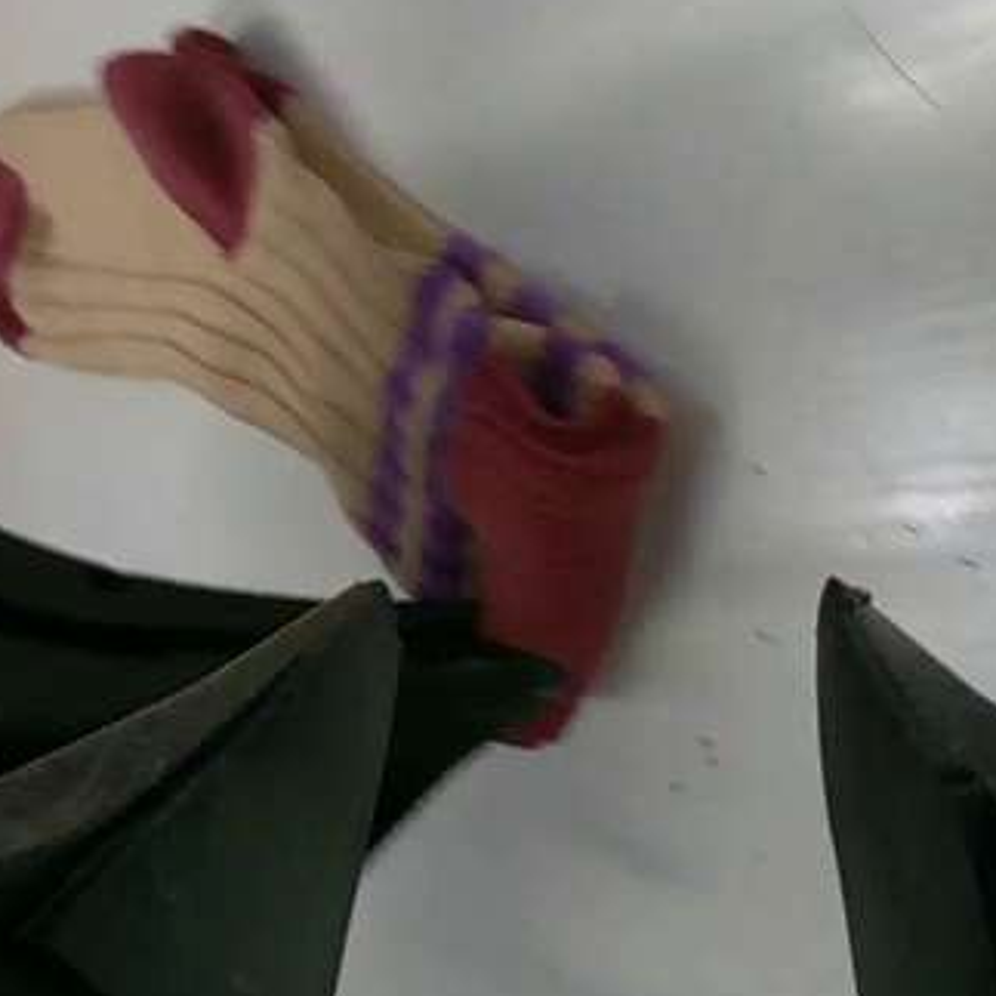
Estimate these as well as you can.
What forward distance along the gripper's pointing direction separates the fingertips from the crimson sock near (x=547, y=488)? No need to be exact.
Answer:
5 centimeters
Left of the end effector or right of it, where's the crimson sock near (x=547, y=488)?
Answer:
left
